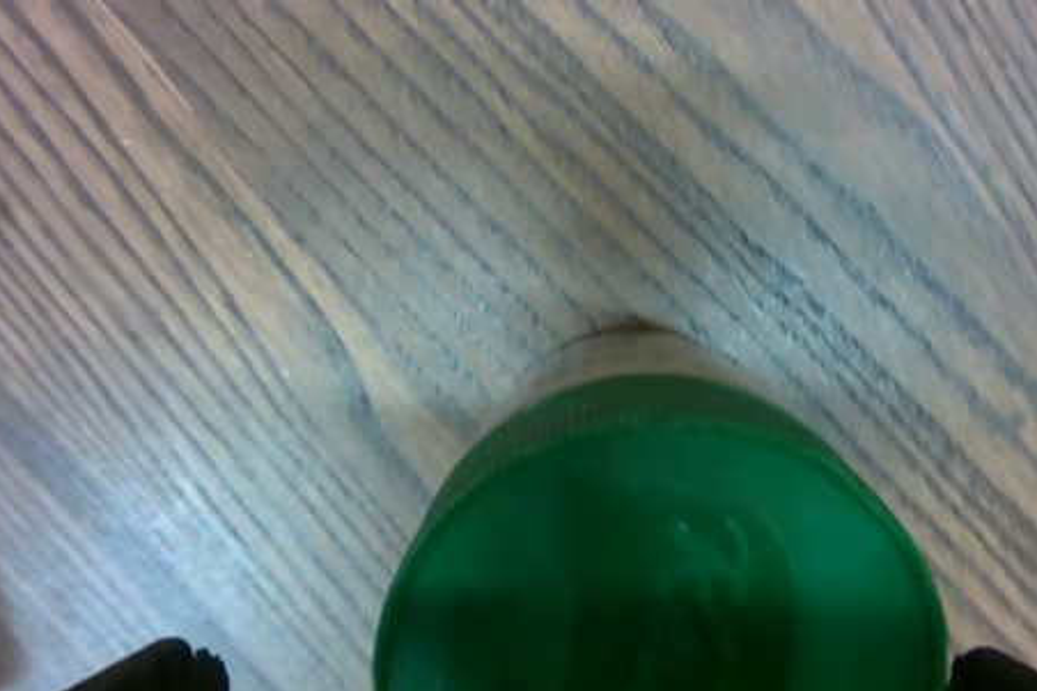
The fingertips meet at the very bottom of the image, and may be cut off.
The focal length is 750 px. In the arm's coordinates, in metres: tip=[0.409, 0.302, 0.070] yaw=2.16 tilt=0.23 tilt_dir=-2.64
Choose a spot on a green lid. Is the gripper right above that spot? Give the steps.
Green lid: at (659, 607)
Where the gripper would land: (592, 682)
Offset right in the image ≈ 0.007 m
Offset up in the image ≈ 0.016 m
Image right, in the arm's axes = (cos(yaw), sin(yaw)) = (cos(2.16), sin(2.16)) = (-0.556, 0.831)
Image up, in the arm's axes = (-sin(yaw), cos(yaw)) = (-0.831, -0.556)
Move = offset right × image right + offset up × image up = 0.007 × (-0.556, 0.831) + 0.016 × (-0.831, -0.556) = (-0.017, -0.003) m
Goal = tip + move = (0.409, 0.302) + (-0.017, -0.003) = (0.392, 0.299) m
Length of the move = √((-0.017)² + (-0.003)²) = 0.017 m
Lined up (within 0.02 m)? 0.017 < 0.02, so yes
